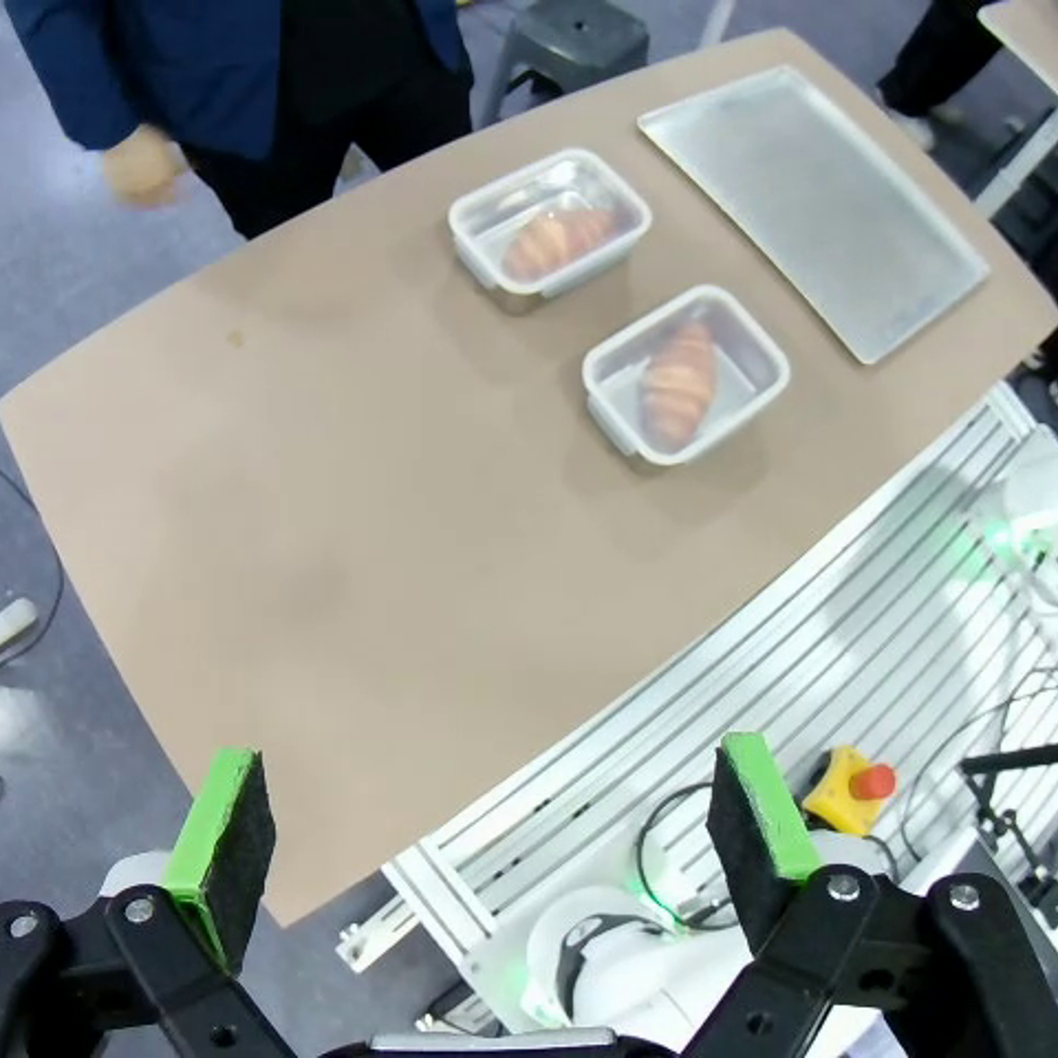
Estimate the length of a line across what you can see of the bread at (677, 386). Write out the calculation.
Actual size ≈ 7.1 cm
Opposite edges: (642, 386), (715, 386)
Apparent size = 715 − 642 = 73 px
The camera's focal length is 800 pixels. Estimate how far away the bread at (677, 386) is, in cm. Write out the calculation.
Depth = focal length × actual size ÷ apparent size = 800 × 7.1 ÷ 73 = 77.8 cm
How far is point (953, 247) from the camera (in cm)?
88.2
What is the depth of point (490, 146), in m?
0.855
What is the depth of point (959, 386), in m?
0.822
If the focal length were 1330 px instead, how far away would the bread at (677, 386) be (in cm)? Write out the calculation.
Depth = focal length × actual size ÷ apparent size = 1330 × 7.1 ÷ 73 = 129.4 cm
